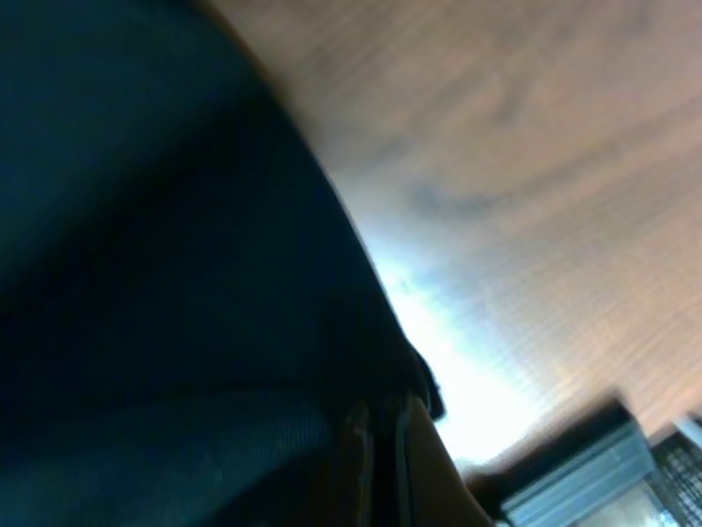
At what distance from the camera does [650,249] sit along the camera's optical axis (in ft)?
0.84

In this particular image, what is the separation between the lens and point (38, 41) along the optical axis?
167 millimetres

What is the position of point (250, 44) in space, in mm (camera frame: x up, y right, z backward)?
(81, -37, -179)

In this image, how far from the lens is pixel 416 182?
0.21m

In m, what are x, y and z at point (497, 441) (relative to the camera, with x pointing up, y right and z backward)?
(-0.111, 0.092, -0.289)

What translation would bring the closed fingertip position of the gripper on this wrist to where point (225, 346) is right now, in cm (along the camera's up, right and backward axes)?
(-0.3, -6.3, -12.5)

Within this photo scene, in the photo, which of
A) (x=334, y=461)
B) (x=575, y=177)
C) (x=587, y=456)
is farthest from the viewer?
(x=587, y=456)

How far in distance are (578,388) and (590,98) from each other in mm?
175

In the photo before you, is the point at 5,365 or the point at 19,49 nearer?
the point at 19,49

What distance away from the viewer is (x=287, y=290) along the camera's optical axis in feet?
0.71

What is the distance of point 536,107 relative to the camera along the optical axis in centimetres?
20.9

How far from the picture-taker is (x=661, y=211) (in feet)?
0.81

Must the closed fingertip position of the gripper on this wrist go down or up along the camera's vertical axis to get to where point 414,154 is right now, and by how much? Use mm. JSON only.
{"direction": "up", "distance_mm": 82}

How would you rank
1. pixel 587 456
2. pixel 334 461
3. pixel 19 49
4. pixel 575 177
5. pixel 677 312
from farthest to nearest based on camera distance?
pixel 587 456, pixel 677 312, pixel 575 177, pixel 19 49, pixel 334 461

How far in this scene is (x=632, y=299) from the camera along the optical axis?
0.27m

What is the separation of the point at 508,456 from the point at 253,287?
200 mm

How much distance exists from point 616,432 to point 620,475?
35 mm

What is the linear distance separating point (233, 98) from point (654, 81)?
19.5 cm

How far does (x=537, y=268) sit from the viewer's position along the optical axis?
24.5cm

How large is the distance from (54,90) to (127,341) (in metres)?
0.10

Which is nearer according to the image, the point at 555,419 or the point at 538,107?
the point at 538,107

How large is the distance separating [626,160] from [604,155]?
14mm

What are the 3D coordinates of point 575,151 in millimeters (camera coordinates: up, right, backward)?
(54, 109, -222)

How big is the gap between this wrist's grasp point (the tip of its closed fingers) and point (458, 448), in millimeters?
213

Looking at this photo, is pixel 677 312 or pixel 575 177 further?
pixel 677 312

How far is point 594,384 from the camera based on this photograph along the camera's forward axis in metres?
0.29

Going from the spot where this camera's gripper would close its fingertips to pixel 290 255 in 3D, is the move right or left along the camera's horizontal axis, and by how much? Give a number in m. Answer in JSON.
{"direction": "left", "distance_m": 0.034}
